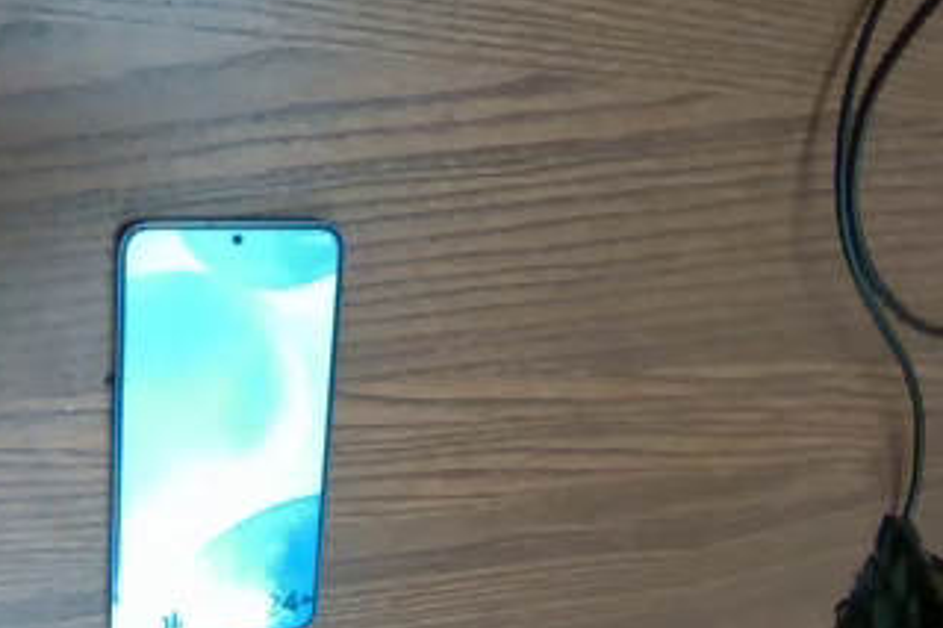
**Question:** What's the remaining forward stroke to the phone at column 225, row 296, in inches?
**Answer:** 8.2 inches

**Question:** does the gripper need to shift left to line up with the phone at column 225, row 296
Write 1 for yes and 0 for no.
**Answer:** 1

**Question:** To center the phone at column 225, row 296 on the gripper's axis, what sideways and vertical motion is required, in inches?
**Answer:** left: 2.4 inches and down: 3.2 inches

